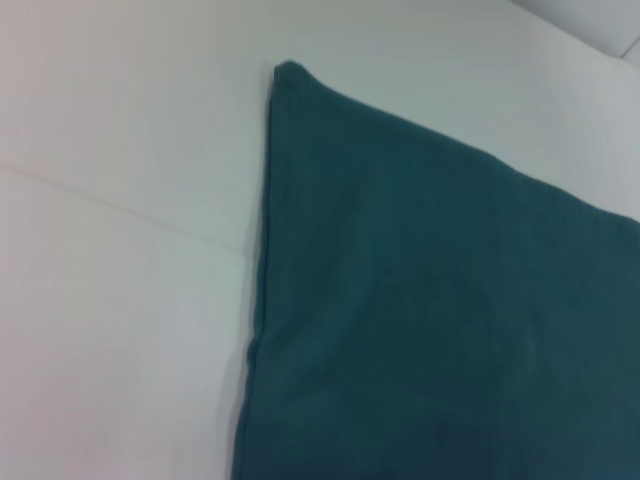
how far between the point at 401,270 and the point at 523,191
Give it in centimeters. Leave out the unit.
17.5
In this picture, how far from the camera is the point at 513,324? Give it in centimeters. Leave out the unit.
35.8
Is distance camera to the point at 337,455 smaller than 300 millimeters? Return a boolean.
True
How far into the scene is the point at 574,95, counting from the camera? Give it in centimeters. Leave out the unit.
65.3
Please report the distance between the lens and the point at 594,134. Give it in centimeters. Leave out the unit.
60.9
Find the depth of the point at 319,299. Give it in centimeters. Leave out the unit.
29.9
